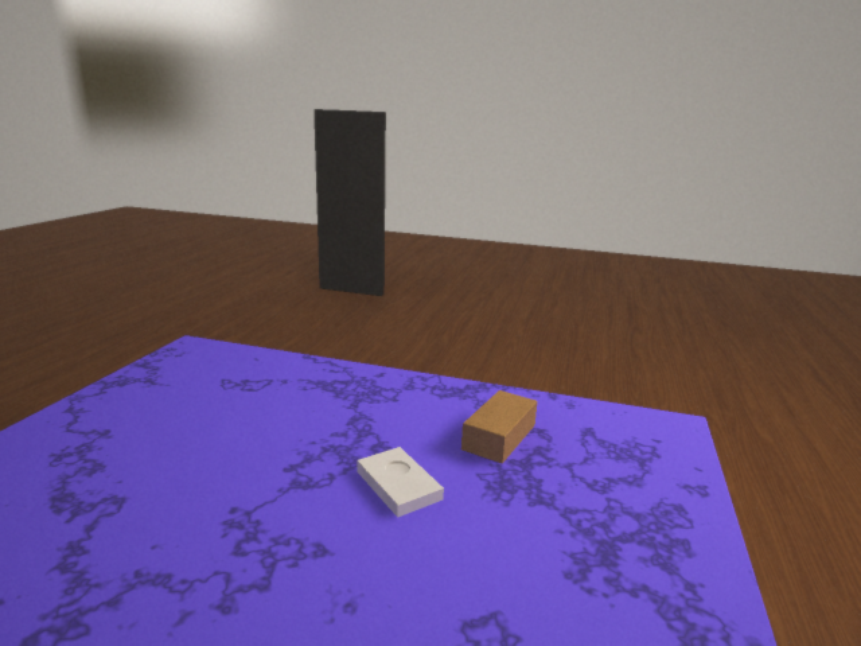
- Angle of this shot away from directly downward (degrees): 70
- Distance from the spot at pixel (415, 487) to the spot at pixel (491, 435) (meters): 0.096
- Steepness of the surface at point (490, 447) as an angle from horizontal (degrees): 90
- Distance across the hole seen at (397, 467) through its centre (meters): 0.023
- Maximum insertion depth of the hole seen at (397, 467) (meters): 0.003
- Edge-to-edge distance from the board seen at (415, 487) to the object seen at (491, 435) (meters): 0.059
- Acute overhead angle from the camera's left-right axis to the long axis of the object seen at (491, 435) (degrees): 60
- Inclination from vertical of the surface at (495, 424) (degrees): 89
